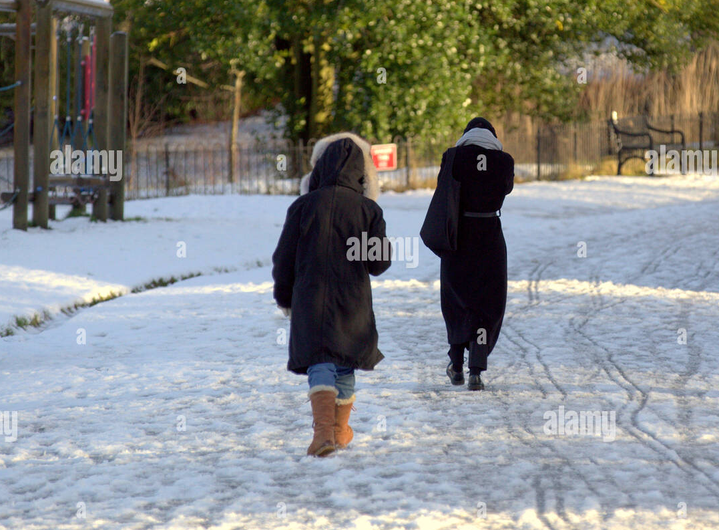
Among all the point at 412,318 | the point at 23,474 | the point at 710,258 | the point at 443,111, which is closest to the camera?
the point at 23,474

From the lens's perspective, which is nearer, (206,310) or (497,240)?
(497,240)

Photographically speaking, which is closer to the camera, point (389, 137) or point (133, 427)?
point (133, 427)

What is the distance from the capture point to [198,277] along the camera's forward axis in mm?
12255

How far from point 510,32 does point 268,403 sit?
61.3ft

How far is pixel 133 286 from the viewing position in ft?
37.4

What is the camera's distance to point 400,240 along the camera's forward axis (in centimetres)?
1453

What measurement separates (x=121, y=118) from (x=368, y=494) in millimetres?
11519

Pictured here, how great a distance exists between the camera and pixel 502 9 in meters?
20.5

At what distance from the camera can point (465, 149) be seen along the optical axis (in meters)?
6.89

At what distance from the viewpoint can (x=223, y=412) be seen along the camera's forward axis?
20.8 feet

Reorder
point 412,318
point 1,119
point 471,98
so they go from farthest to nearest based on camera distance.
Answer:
point 1,119 > point 471,98 > point 412,318

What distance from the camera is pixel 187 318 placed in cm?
953

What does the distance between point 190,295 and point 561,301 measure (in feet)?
12.4

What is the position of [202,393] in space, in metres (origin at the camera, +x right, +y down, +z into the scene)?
(-1.02, 0.84, 6.81)

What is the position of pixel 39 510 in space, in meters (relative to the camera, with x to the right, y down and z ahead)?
(-1.42, 1.08, 4.63)

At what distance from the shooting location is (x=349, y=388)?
5532mm

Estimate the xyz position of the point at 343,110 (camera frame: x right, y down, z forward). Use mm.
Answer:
(-330, -3192, 21689)

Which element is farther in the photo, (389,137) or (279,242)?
(389,137)

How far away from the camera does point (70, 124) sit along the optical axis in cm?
1489

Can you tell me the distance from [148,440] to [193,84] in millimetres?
29984

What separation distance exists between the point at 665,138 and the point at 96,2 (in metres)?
16.8

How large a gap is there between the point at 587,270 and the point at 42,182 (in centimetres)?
693
